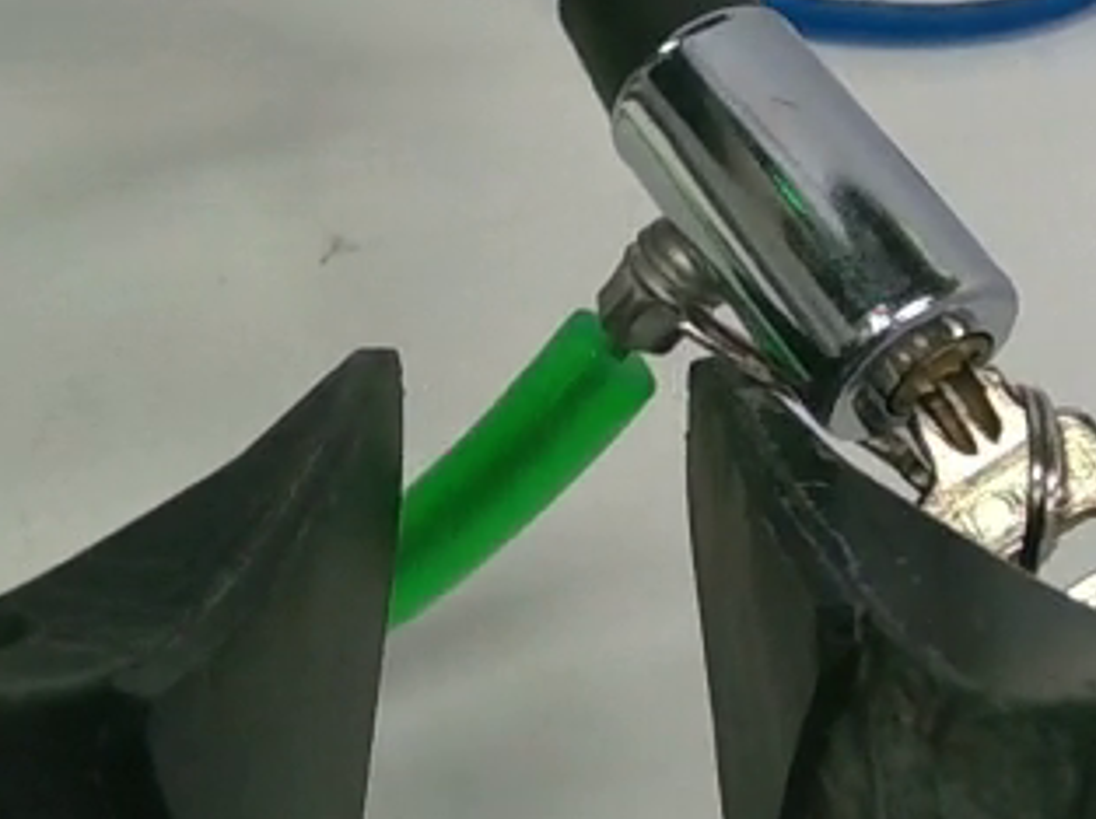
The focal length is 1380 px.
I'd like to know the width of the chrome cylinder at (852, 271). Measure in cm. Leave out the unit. 2.1
